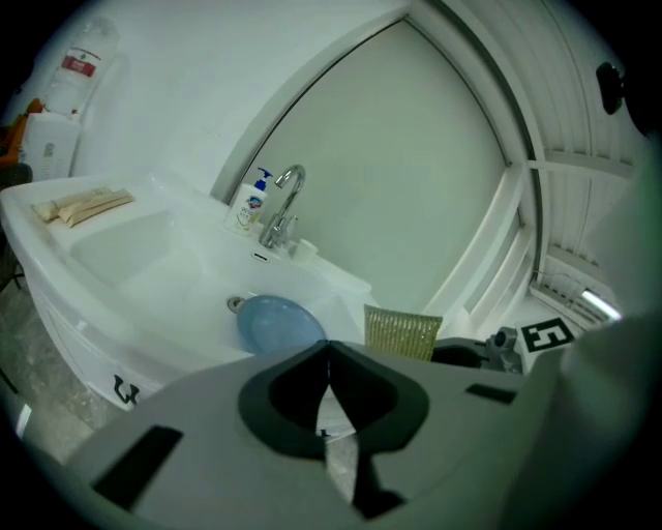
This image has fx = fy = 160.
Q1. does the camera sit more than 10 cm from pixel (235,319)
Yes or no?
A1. Yes.

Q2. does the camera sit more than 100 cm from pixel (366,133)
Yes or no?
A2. No.

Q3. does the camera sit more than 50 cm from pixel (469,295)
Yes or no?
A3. Yes.

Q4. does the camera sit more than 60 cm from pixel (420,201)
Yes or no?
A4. Yes.

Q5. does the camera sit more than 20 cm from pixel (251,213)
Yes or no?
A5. Yes.

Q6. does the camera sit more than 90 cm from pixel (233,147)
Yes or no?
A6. No.

